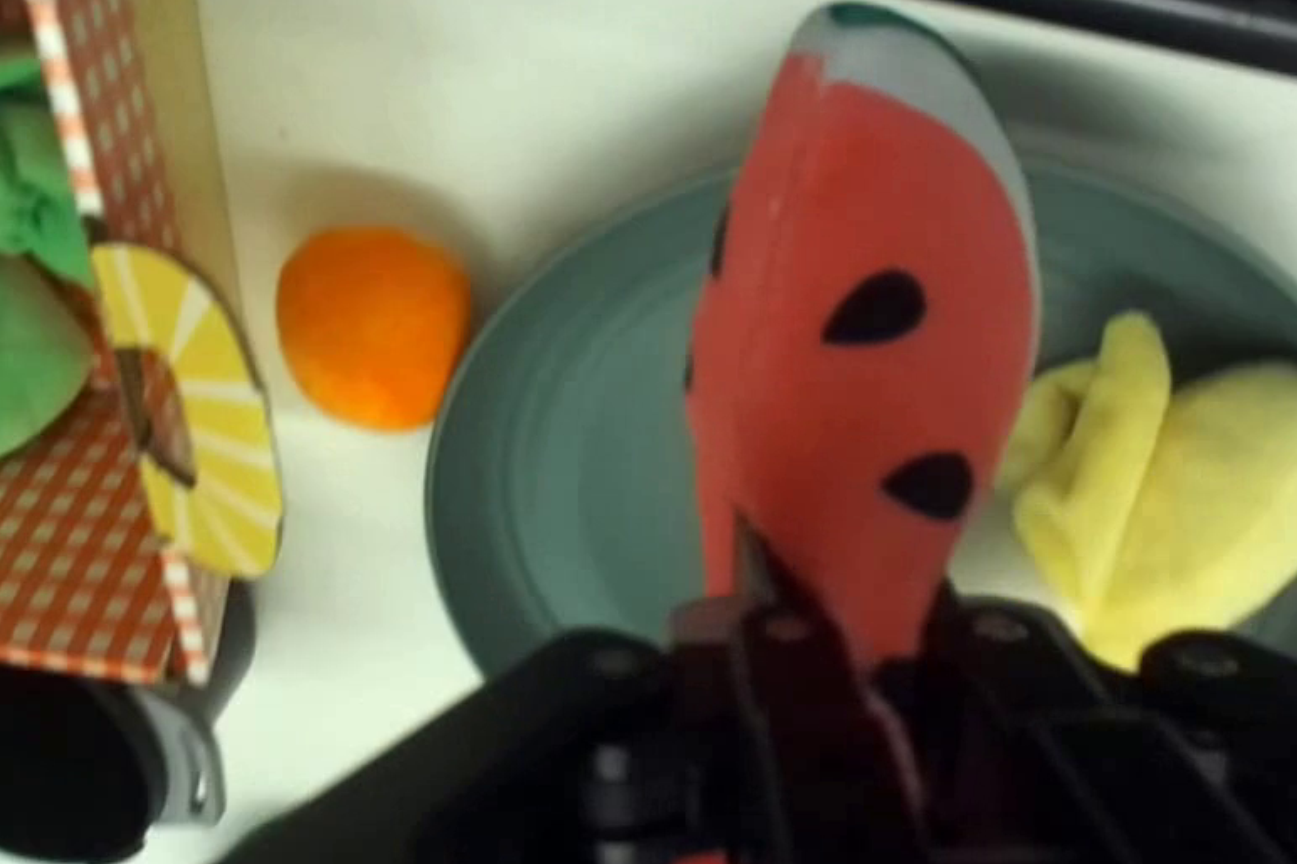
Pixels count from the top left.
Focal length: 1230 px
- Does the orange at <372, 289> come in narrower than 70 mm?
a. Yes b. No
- a
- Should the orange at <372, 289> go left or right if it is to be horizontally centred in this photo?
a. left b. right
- b
